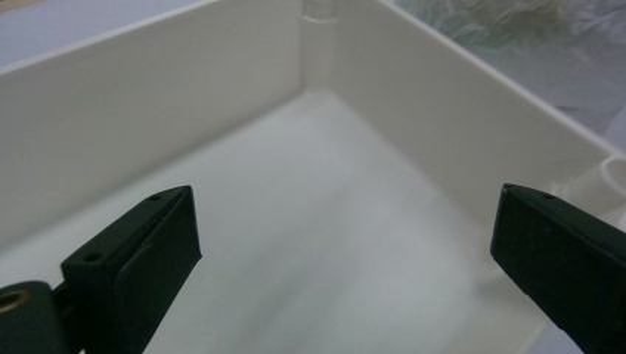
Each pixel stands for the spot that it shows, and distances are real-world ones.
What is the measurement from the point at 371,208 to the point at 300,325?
7.6 cm

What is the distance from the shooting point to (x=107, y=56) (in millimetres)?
142

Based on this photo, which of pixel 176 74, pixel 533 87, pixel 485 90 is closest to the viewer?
pixel 485 90

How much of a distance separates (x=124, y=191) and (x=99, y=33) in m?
0.164

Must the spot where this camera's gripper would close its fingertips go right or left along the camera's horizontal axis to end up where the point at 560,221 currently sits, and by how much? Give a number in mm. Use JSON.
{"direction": "right", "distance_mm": 45}

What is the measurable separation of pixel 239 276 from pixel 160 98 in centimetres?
10.4

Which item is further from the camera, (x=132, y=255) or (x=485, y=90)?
(x=485, y=90)

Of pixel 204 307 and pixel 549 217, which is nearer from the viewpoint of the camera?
pixel 549 217

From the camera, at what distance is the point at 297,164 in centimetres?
20.5

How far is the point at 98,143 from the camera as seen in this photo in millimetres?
166

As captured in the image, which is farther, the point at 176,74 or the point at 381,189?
the point at 381,189

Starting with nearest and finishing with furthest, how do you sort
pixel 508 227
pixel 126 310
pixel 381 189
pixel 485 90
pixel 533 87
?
1. pixel 126 310
2. pixel 508 227
3. pixel 485 90
4. pixel 381 189
5. pixel 533 87

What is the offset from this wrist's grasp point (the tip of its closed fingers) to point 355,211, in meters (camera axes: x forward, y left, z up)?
(0.076, -0.015, -0.013)

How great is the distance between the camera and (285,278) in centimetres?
16.9

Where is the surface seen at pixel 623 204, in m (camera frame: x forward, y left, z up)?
(0.109, -0.107, -0.009)

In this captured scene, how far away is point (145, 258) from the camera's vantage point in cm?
6.7

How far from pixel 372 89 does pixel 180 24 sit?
113mm

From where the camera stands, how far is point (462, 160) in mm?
173

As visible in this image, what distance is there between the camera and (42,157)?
152 mm

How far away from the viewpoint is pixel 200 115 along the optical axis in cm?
19.5

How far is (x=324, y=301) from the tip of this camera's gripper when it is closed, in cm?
7.5

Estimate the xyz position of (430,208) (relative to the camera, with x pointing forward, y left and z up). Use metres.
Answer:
(0.191, -0.070, -0.019)

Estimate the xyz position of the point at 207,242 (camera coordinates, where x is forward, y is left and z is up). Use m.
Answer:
(0.176, 0.058, -0.036)

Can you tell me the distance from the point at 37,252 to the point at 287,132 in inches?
6.10

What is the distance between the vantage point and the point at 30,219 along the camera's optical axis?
168mm

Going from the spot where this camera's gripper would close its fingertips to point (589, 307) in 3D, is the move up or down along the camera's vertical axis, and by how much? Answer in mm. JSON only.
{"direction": "down", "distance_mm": 19}

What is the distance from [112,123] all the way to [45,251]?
0.079 m
